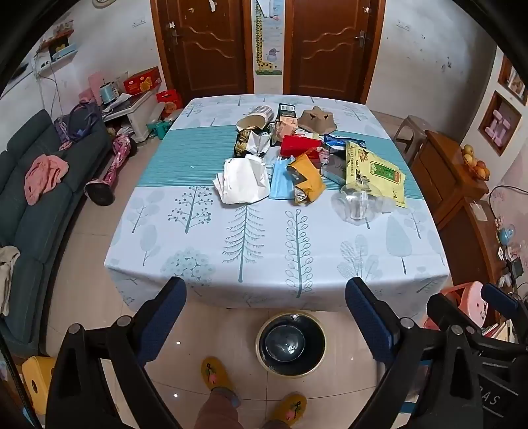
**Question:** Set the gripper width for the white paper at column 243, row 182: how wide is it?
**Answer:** I'd put it at 4.0 in.

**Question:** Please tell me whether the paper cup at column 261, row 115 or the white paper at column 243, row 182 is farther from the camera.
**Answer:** The paper cup, it's more distant.

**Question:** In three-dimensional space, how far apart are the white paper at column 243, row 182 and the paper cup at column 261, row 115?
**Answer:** That's roughly 8.1 in.

